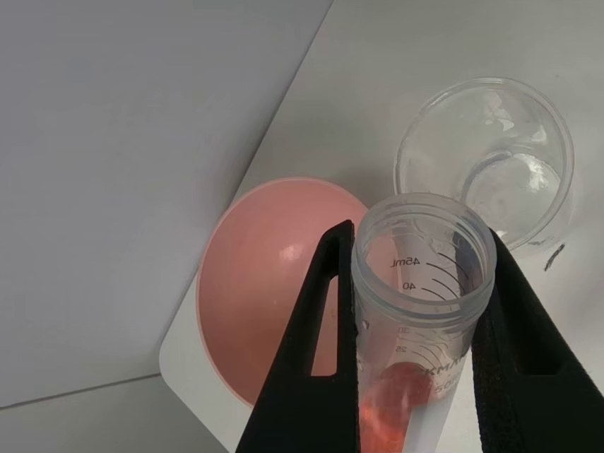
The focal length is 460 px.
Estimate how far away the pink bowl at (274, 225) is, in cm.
30.9
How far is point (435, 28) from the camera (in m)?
0.331
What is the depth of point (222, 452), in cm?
66.2
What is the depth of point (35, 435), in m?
0.360
